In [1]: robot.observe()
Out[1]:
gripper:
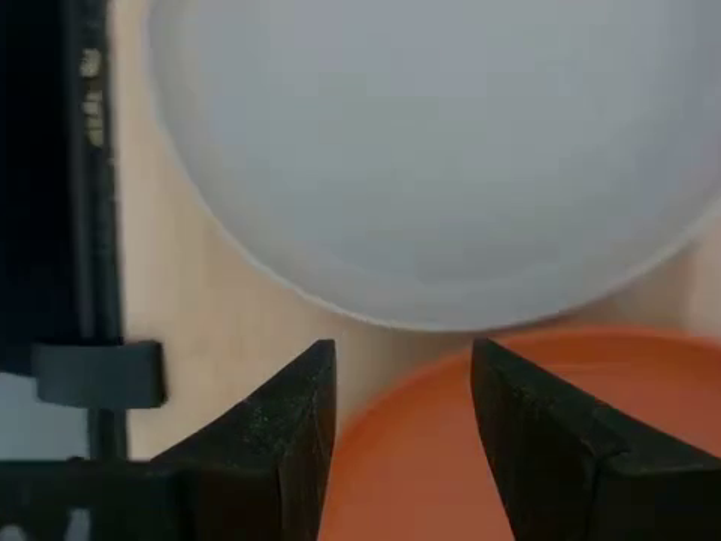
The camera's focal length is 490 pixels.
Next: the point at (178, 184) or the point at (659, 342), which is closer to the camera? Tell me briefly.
Closer: the point at (659, 342)
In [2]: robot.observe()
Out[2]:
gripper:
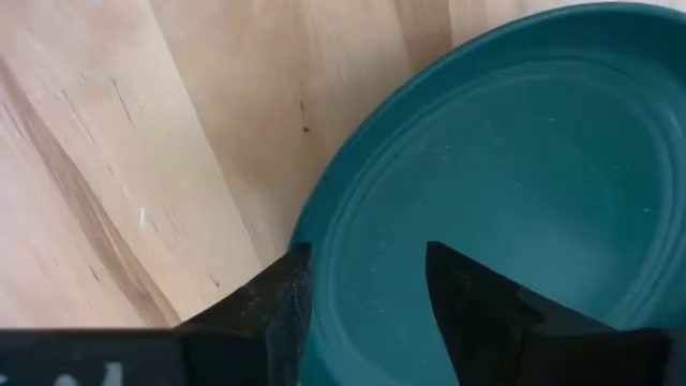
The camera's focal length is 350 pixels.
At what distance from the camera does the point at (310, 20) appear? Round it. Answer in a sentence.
The point at (310, 20) sits about 12cm away.
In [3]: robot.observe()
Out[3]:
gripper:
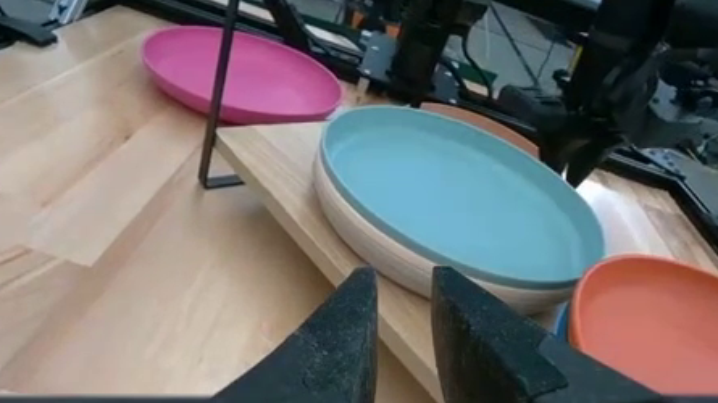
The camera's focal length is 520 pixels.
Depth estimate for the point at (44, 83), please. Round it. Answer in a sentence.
I'd say 42cm.
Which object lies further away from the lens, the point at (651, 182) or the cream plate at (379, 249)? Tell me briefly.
Probably the point at (651, 182).
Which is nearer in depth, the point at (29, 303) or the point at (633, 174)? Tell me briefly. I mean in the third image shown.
The point at (29, 303).
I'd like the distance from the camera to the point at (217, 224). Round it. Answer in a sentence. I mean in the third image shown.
I'd estimate 35cm.
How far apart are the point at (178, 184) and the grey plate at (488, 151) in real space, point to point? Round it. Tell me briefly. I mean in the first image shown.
Around 12cm, point to point.
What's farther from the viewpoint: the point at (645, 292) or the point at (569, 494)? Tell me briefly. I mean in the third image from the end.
The point at (645, 292).
